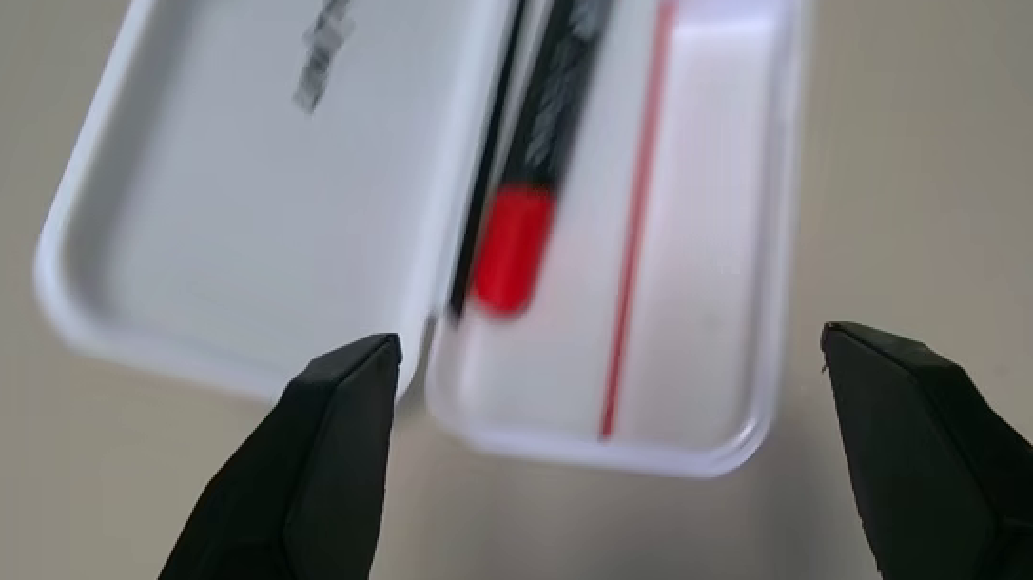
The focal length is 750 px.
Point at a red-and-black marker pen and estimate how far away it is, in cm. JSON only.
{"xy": [539, 154], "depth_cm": 20.7}
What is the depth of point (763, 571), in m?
0.17
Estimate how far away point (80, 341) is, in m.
0.14
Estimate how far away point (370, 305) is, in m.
0.19
